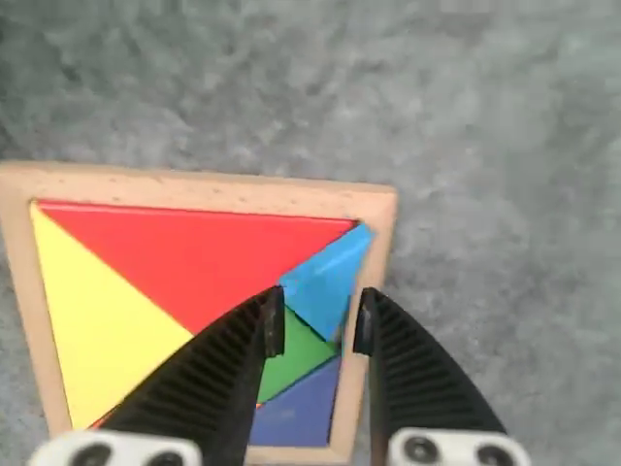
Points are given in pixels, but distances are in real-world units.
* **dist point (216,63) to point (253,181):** 35 millimetres
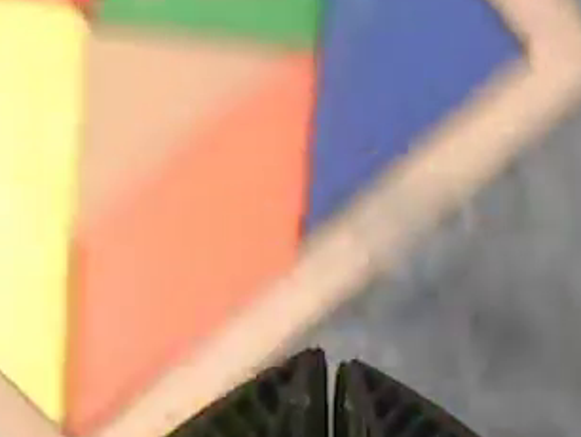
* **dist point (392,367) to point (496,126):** 48 millimetres
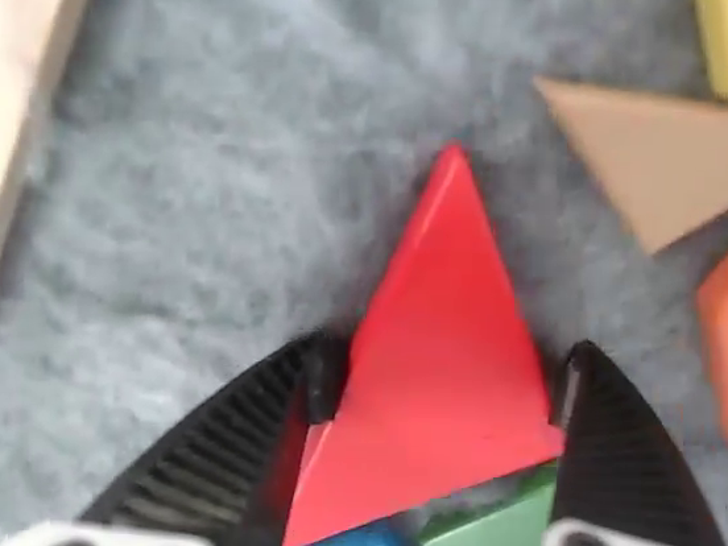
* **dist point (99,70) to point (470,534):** 116 millimetres
